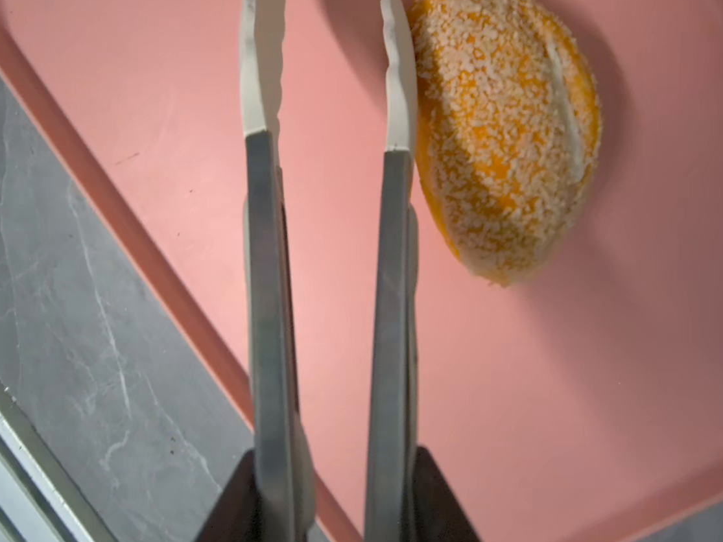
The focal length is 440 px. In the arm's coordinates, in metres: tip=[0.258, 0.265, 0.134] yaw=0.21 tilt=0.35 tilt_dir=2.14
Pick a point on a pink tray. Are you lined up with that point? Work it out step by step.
Pink tray: at (712, 338)
Going straight down, the gripper lands at: (328, 470)
Gap right in the picture ≈ 0.157 m
Gap up in the picture ≈ -0.013 m (measured parallel to the ground, though from here the point appears above the landing spot)
Picture right, in the arm's axes = (cos(yaw), sin(yaw)) = (cos(0.21), sin(0.21)) = (0.978, 0.208)
Picture up, in the arm's axes = (-sin(yaw), cos(yaw)) = (-0.208, 0.978)
Move = gap right * picture right + gap up * picture up = 0.157 * (0.978, 0.208) + (-0.013) * (-0.208, 0.978) = (0.156, 0.020) m
New position = tip + move = (0.258, 0.265) + (0.156, 0.020) = (0.414, 0.285) m
Length of the move = sqrt(0.156^2 + 0.020^2) = 0.157 m
Lined up (within 0.02 m)? 0.157 >= 0.02, so no
